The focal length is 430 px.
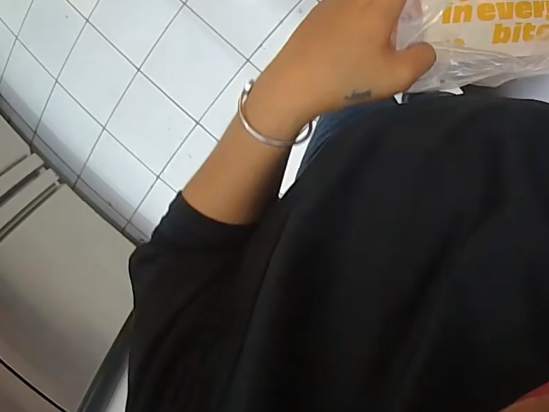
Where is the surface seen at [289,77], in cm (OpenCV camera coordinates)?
(0.8, -7.8, 25.6)

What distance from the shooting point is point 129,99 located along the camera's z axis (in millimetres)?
1579

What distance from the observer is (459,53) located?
307mm

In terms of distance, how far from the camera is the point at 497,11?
1.191 feet

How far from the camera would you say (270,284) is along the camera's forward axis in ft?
0.68

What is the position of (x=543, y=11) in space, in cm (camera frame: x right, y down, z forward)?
(27.2, -20.4, 34.9)

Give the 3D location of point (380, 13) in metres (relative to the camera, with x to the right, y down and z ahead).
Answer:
(0.062, -0.119, 0.242)

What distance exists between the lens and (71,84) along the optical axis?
5.284 feet

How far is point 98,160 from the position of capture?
173.0 cm

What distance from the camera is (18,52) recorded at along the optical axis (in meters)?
1.60

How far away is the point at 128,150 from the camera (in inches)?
65.30

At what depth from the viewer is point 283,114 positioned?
0.861 feet
